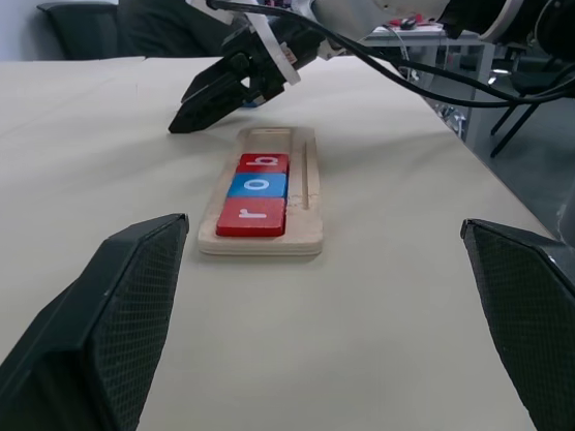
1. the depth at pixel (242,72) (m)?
roughly 0.318 m
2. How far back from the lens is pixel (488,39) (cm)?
roughly 29.4 cm
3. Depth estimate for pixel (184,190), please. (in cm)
roughly 25.3 cm
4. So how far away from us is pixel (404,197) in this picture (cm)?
roughly 24.1 cm
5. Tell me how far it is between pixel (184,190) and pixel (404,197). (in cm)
roughly 13.5 cm
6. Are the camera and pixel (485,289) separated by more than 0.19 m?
no
